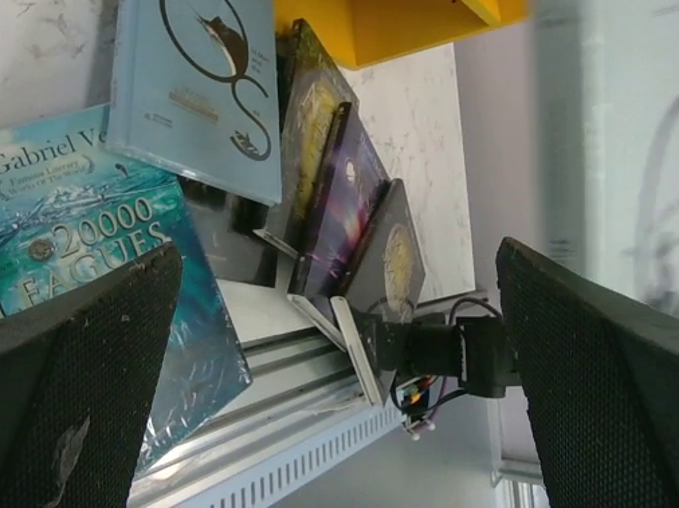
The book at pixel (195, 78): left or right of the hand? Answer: left
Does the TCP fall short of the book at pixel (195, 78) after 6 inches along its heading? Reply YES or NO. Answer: YES
